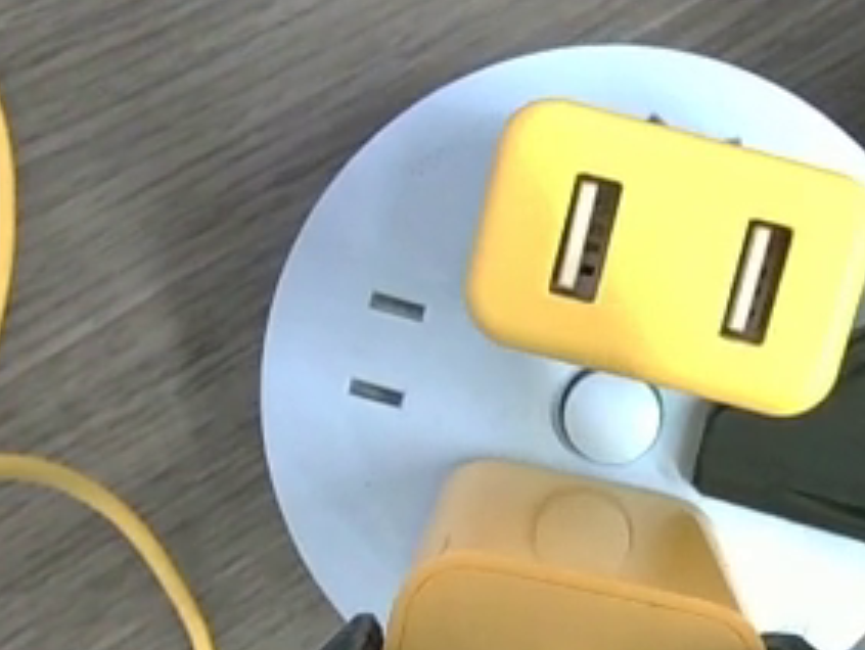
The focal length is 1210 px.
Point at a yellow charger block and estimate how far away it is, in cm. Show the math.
Pixel: (651, 252)
Edge pixels: (485, 208), (853, 306)
Span in pixels = sqrt((853 - 485)^2 + (306 - 208)^2) = 381 px
True span: about 3.9 cm
Depth = focal length * true span / span in pixels = 1210 * 3.9 / 381 = 12.4 cm
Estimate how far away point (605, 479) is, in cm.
16.7
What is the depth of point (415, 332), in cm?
16.4
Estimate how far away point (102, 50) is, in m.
0.180
